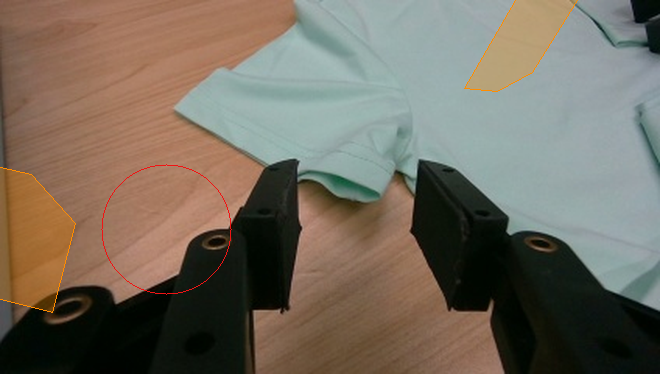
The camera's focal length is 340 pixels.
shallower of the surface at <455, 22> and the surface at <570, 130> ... The surface at <570, 130>
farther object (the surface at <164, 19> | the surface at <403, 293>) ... The surface at <164, 19>
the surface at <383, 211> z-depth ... 152 mm
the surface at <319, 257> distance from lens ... 139 mm
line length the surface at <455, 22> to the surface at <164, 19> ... 207 mm
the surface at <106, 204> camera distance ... 150 mm
